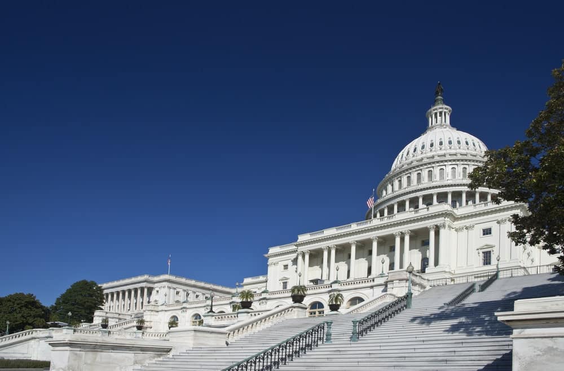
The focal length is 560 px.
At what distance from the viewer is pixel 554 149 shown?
20172 mm

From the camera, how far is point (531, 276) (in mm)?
40969

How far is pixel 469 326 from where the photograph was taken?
2238cm

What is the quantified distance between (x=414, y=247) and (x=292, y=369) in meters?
58.0

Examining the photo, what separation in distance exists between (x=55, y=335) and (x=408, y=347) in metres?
35.0

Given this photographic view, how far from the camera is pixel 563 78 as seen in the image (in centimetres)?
2280

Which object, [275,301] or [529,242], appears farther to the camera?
[275,301]

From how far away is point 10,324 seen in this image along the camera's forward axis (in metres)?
76.9

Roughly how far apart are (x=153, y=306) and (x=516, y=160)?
194ft

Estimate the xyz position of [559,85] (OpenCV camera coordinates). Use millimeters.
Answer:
(11335, -4074, 22672)

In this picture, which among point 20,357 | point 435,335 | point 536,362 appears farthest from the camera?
point 20,357

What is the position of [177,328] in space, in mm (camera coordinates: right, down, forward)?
(-5367, 7349, 28500)

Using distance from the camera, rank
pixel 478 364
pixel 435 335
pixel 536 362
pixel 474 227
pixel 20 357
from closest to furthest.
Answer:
pixel 536 362 < pixel 478 364 < pixel 435 335 < pixel 20 357 < pixel 474 227

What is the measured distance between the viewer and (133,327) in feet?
219

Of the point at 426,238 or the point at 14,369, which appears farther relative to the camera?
the point at 426,238

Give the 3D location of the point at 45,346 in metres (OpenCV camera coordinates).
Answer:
(-21.69, 14.77, 51.06)

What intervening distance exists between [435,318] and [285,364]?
8.23m

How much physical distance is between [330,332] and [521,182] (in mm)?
10183

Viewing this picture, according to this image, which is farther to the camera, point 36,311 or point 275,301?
point 36,311

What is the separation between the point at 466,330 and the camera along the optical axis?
2169 centimetres

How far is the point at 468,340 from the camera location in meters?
19.8

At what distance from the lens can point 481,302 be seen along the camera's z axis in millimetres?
28453

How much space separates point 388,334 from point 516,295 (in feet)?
37.3
